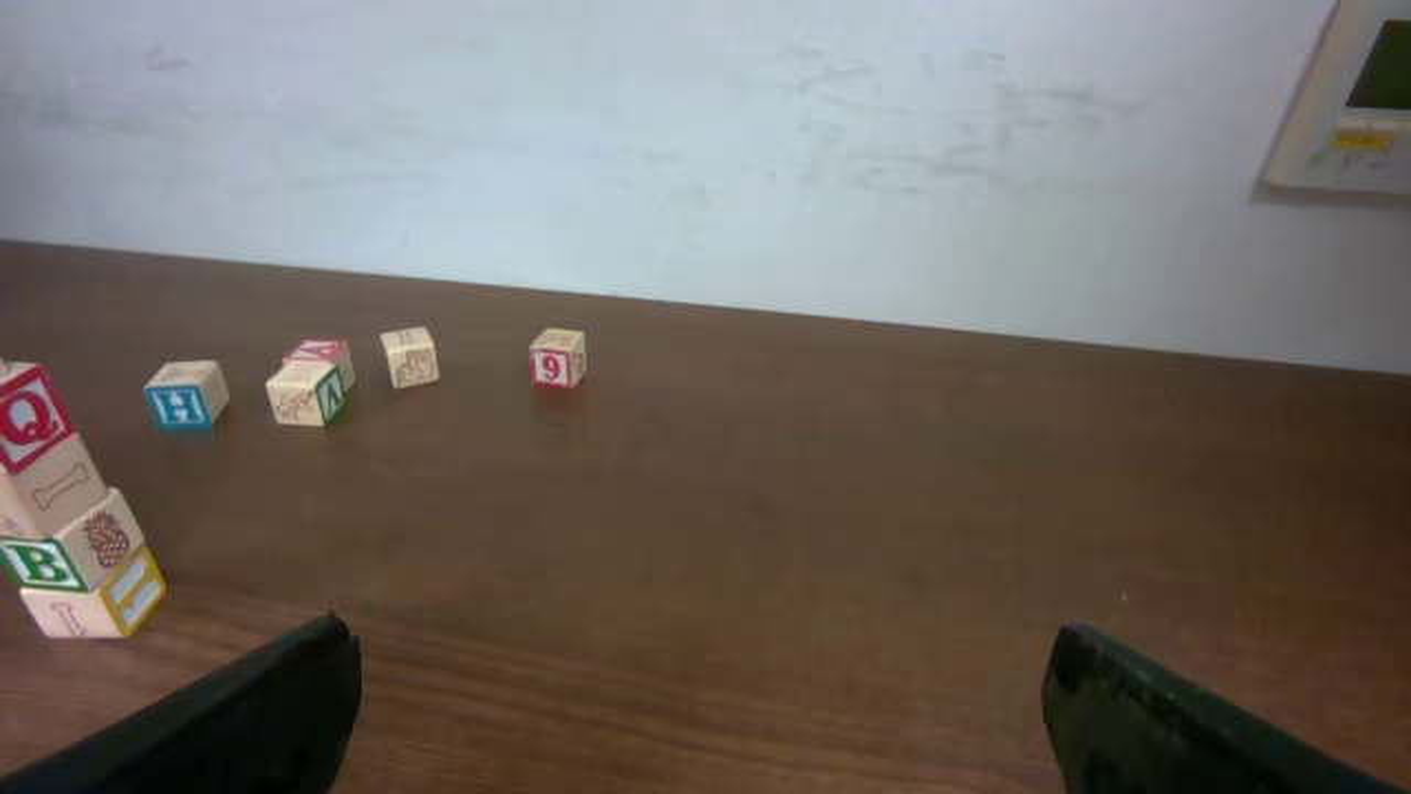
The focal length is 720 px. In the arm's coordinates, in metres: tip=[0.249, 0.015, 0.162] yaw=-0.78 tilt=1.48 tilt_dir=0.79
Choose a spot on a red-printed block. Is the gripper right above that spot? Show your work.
Red-printed block: pixel (36, 426)
Going straight down, the gripper lands: below the image
Error right in the image ≈ -0.239 m
Error up in the image ≈ 0.150 m
Image right, in the arm's axes = (cos(yaw), sin(yaw)) = (cos(-0.78), sin(-0.78)) = (0.711, -0.703)
Image up, in the arm's axes = (-sin(yaw), cos(yaw)) = (0.703, 0.711)
Move = error right × image right + error up × image up = -0.239 × (0.711, -0.703) + 0.150 × (0.703, 0.711) = (-0.064, 0.275) m
Goal = tip + move = (0.249, 0.015) + (-0.064, 0.275) = (0.185, 0.290) m
Distance to move = √((-0.064)² + 0.275²) = 0.282 m
Lined up (within 0.02 m)? 0.282 ≥ 0.02, so no
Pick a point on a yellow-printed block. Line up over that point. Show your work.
Yellow-printed block: pixel (104, 614)
Going straight down, the gripper lands: below the image
Error right in the image ≈ -0.240 m
Error up in the image ≈ 0.141 m
Image right, in the arm's axes = (cos(yaw), sin(yaw)) = (cos(-0.78), sin(-0.78)) = (0.711, -0.703)
Image up, in the arm's axes = (-sin(yaw), cos(yaw)) = (0.703, 0.711)
Move = error right × image right + error up × image up = -0.240 × (0.711, -0.703) + 0.141 × (0.703, 0.711) = (-0.072, 0.269) m
Goal = tip + move = (0.249, 0.015) + (-0.072, 0.269) = (0.177, 0.284) m
Distance to move = √((-0.072)² + 0.269²) = 0.278 m
Already lined up (within 0.02 m)? 0.278 ≥ 0.02, so no
